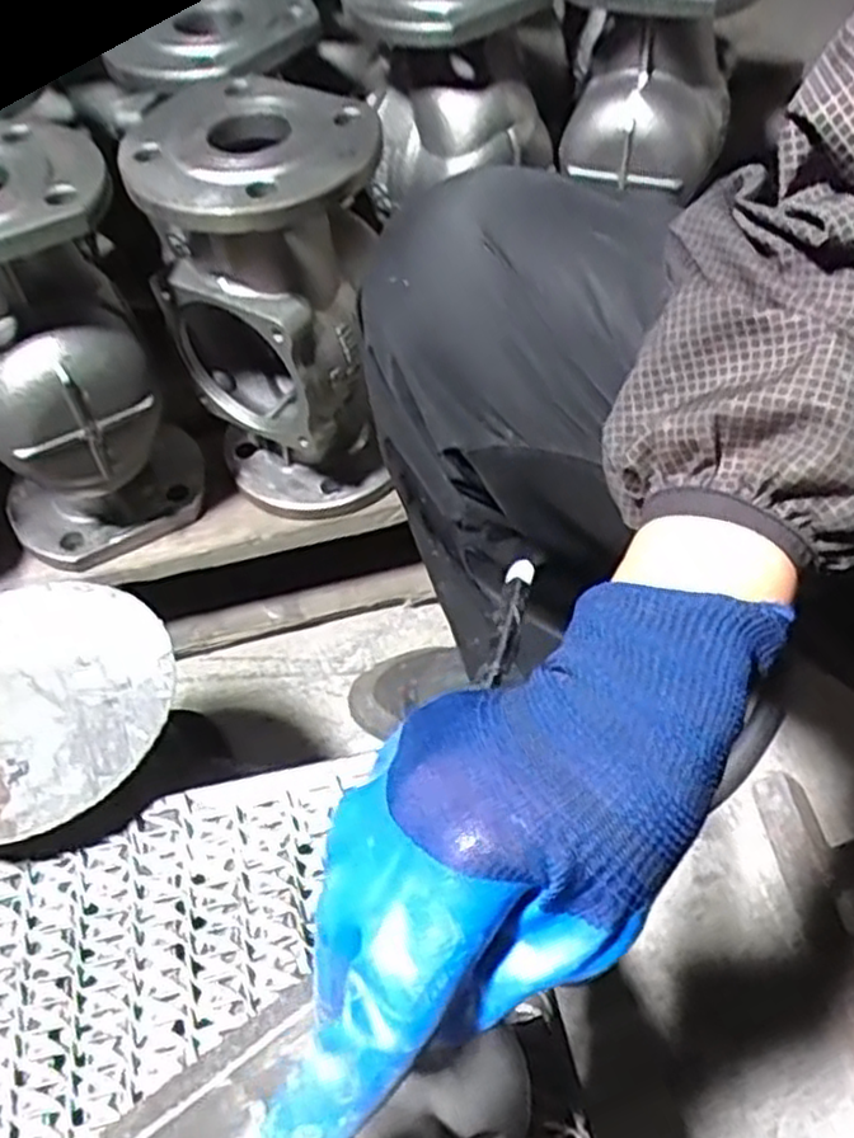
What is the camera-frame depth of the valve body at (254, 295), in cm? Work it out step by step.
Edges: (257, 75), (271, 512)
Actual span across the view: about 31.4 cm
Apparent span = sqrt((271 - 257)^2 + (512 - 75)^2) = 437 px
Focal length: about 890 px
Depth = focal length * actual span / apparent span = 890 * 31.4 / 437 = 63.9 cm
